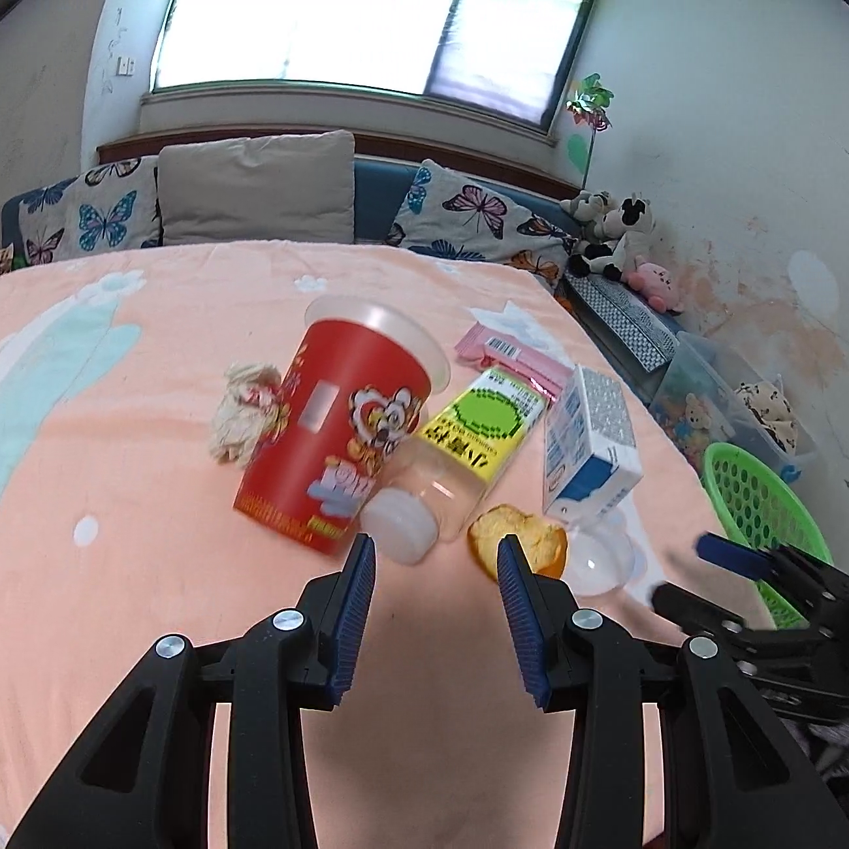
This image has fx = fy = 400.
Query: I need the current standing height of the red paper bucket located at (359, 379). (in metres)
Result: Its top is 0.103 m up.
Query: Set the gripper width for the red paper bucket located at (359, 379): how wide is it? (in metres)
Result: 0.062 m or so.
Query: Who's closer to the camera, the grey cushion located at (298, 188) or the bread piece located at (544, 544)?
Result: That would be the bread piece.
